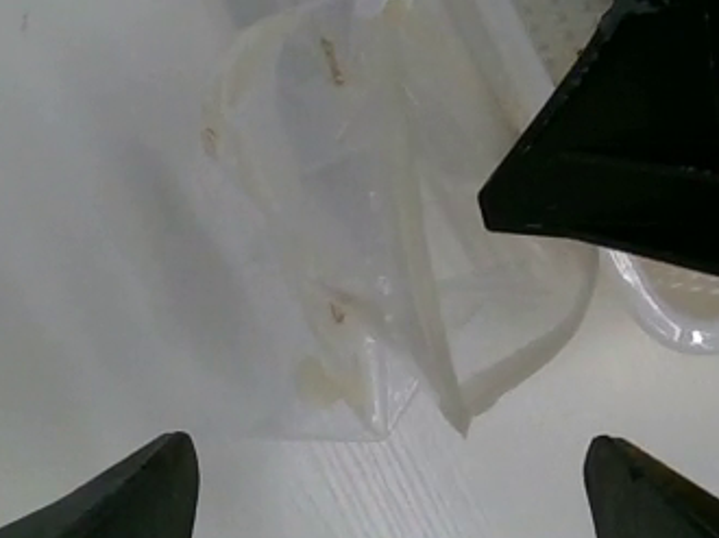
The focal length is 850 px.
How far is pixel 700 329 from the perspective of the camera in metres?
0.311

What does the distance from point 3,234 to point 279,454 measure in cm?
15.2

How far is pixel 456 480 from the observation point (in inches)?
15.42

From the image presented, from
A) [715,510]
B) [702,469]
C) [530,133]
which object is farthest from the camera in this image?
[702,469]

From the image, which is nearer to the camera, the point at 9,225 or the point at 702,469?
the point at 9,225

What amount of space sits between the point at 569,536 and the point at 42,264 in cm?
27.3

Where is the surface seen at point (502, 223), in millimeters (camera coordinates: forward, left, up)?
(238, -40, 12)

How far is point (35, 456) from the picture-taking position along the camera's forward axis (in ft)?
1.185

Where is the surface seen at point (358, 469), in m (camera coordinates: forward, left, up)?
(0.385, 0.000, -0.092)

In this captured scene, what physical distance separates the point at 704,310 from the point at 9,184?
0.965ft

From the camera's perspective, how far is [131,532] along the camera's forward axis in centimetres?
11.2

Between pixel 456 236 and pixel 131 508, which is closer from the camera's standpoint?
pixel 131 508

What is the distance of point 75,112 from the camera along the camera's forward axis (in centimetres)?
38.6

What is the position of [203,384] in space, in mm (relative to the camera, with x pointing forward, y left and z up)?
(378, 69, -52)

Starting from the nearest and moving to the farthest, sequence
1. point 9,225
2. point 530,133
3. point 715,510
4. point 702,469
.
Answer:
point 715,510 < point 530,133 < point 9,225 < point 702,469

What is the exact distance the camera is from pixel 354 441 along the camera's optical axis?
0.384m

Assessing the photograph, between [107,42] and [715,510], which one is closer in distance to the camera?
[715,510]

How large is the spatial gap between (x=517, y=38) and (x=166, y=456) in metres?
0.234

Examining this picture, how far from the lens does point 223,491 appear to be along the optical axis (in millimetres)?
373

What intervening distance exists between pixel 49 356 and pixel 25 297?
2.7 centimetres

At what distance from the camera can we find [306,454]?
0.381m

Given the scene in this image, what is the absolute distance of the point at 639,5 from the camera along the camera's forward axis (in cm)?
17.2

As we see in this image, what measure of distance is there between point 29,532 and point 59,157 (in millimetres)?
309
